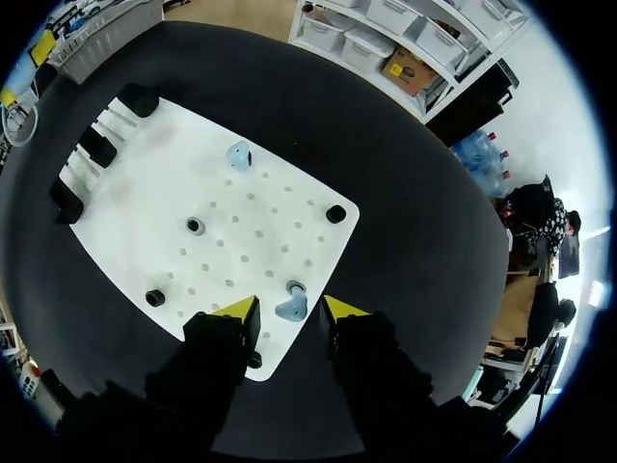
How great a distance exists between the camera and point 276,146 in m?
0.16

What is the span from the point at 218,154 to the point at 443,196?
24.5 centimetres

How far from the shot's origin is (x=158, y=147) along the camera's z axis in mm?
134

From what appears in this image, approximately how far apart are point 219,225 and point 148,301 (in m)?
0.08

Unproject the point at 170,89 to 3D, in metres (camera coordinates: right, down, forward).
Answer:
(-0.140, -0.151, 0.155)

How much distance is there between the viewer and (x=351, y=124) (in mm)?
186

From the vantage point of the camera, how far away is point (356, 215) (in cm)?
15.7

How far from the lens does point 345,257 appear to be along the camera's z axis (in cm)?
15.7

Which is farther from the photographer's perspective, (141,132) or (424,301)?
(424,301)

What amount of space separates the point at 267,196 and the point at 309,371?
14.2 cm

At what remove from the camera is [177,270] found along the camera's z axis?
0.403 ft

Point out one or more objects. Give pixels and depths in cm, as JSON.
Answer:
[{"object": "white board", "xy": [275, 241], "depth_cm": 14.1}, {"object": "loose earbud", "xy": [292, 307], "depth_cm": 10.4}]

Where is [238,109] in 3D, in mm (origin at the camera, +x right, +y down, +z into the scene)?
(-55, -109, 165)

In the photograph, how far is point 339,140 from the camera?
0.18 m

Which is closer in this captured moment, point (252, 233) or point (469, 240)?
point (252, 233)

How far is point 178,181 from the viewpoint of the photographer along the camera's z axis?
0.13m

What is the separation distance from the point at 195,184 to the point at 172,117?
0.08m

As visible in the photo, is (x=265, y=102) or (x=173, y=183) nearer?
(x=173, y=183)
